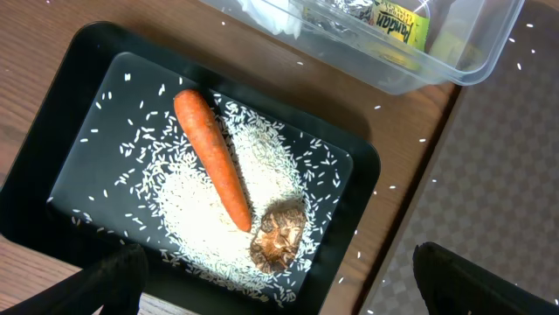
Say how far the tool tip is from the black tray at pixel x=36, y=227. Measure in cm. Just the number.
25.6
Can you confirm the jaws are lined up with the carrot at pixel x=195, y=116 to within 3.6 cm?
No.
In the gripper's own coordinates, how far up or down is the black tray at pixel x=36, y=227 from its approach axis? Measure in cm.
8.7 down
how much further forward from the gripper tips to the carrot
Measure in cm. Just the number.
15.8
